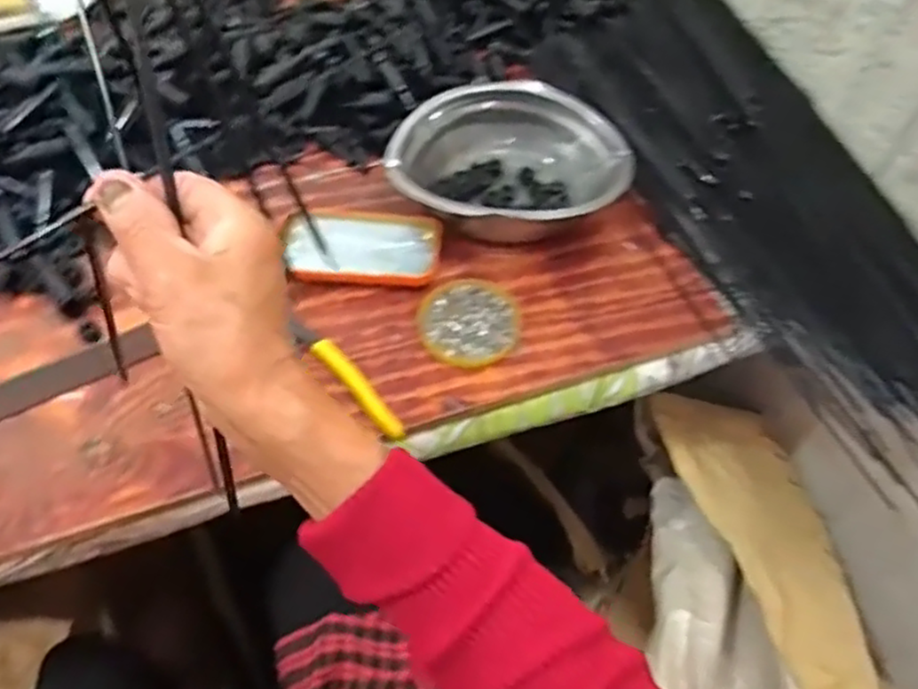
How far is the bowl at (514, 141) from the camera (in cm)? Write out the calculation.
Edges: (383, 161), (636, 161)
Actual size: about 24.5 cm
Size in the image = 636 - 383 = 253 px
Focal length: about 710 px
Depth = focal length * actual size / size in the image = 710 * 24.5 / 253 = 68.8 cm
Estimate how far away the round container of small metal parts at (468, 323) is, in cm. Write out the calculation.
Edges: (417, 323), (520, 323)
Actual size: about 8.7 cm
Size in the image = 520 - 417 = 103 px
Depth = focal length * actual size / size in the image = 710 * 8.7 / 103 = 60.0 cm
